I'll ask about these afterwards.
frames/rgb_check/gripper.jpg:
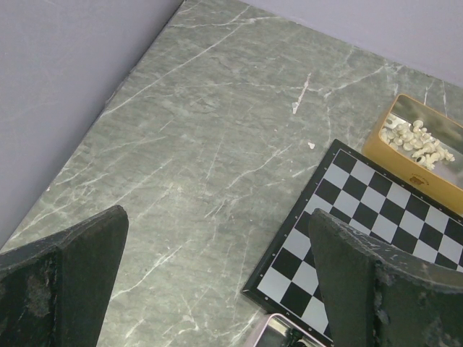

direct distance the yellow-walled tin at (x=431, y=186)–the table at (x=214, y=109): 36 cm.
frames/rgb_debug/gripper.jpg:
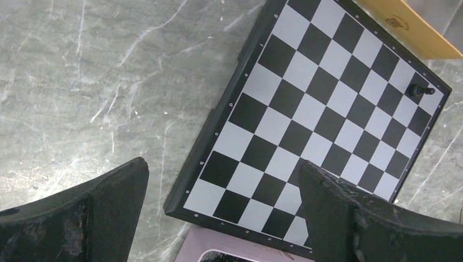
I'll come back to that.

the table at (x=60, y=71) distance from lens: 23 cm.
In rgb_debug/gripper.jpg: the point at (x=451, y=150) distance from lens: 41 cm.
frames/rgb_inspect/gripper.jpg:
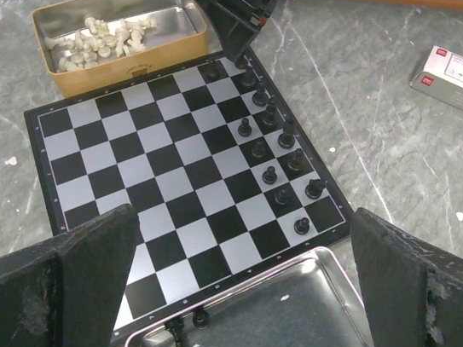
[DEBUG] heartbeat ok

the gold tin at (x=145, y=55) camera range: 44 cm.
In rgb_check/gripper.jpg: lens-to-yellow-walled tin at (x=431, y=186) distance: 48 cm.
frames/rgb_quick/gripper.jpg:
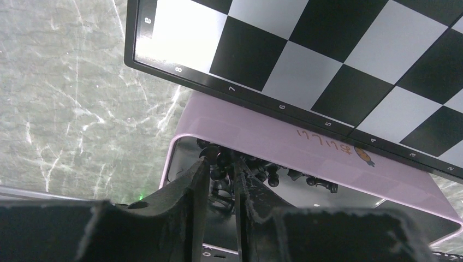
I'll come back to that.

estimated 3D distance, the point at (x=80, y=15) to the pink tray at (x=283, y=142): 14 cm.
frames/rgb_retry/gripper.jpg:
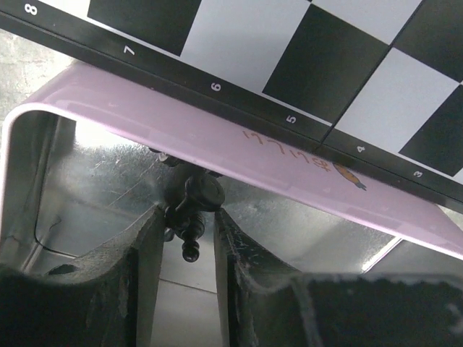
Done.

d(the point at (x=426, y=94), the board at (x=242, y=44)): 7 cm.
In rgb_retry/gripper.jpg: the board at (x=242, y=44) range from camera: 10 cm.
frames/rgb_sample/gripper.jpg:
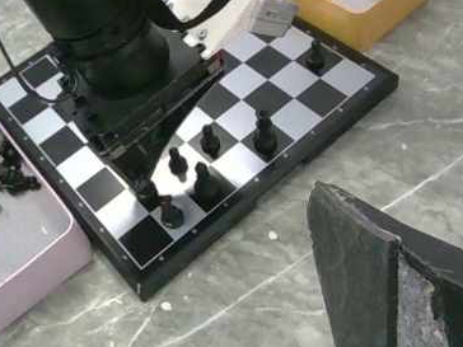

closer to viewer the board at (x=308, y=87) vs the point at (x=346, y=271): The point at (x=346, y=271).
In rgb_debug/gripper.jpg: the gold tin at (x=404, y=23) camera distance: 30 cm.
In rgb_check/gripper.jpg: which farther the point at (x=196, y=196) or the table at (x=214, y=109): The table at (x=214, y=109).
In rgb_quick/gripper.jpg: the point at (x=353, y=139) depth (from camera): 15 cm.
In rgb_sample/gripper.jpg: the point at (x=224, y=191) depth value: 43 cm.
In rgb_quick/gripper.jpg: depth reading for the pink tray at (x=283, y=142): 13 cm.
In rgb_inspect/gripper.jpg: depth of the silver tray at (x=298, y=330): 34 cm.
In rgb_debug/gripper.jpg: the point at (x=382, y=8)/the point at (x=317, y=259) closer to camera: The point at (x=317, y=259).
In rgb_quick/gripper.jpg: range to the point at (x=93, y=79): 16 cm.
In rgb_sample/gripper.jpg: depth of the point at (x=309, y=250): 42 cm.
